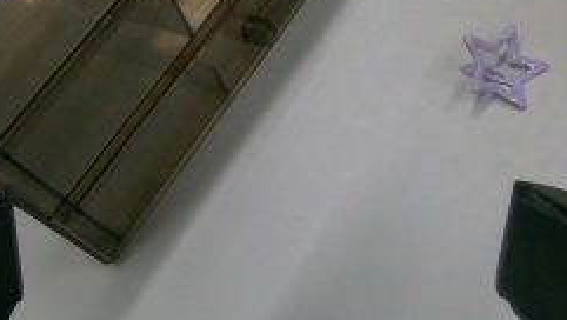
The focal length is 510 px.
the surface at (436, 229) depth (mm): 167
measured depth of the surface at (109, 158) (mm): 165
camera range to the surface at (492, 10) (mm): 204
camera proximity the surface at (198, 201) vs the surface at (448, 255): surface at (448, 255)
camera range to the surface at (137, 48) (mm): 160
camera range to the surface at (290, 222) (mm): 179
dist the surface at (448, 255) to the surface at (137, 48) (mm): 116
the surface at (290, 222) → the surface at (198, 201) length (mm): 37
